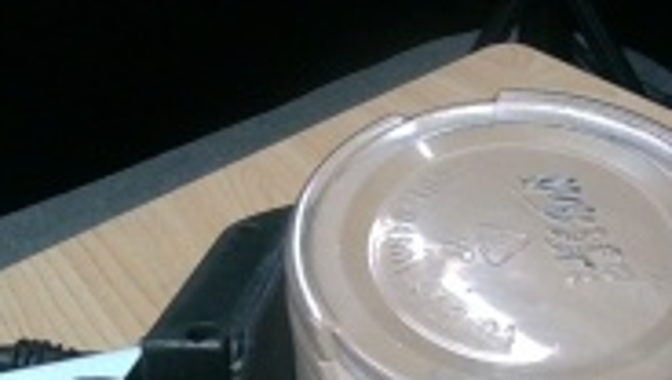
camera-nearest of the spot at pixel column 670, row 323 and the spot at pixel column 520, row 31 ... The spot at pixel column 670, row 323
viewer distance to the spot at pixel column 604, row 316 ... 81 millimetres
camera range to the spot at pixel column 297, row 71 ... 1474 millimetres
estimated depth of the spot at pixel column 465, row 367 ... 77 millimetres
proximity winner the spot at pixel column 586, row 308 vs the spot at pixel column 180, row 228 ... The spot at pixel column 586, row 308
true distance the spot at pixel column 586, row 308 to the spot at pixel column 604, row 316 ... 2 millimetres
